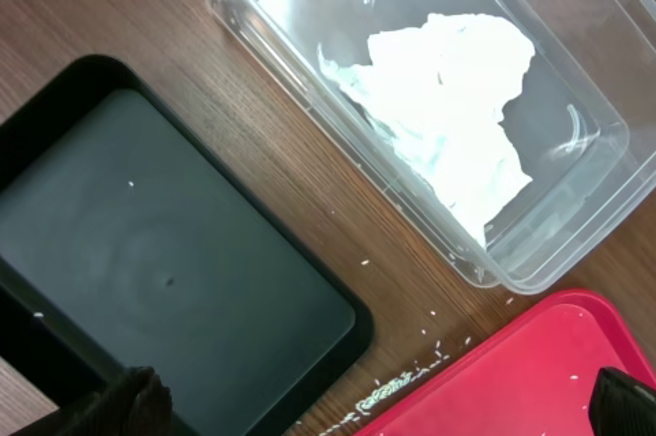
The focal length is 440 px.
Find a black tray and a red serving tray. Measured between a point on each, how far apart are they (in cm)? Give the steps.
Black tray: pixel (123, 265), depth: about 32.0 cm
Red serving tray: pixel (493, 421), depth: about 36.3 cm
Gap in the image plane: about 30.9 cm
Depth gap = 36.3 - 32.0 = 4.3 cm
Total distance = sqrt(gap in the image plane^2 + depth gap^2) = sqrt(30.9^2 + 4.3^2) = 31.2 cm
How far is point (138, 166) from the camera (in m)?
0.319
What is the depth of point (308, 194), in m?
0.339
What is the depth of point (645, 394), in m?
0.077
